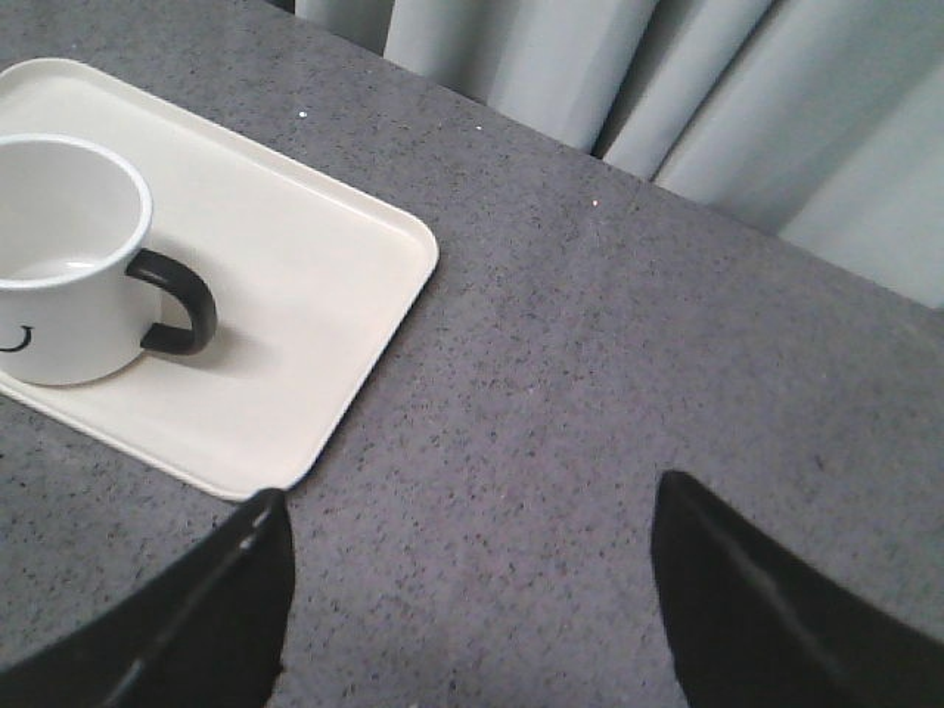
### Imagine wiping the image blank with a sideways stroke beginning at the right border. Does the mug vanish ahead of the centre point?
No.

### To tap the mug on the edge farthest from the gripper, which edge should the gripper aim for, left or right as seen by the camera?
Left.

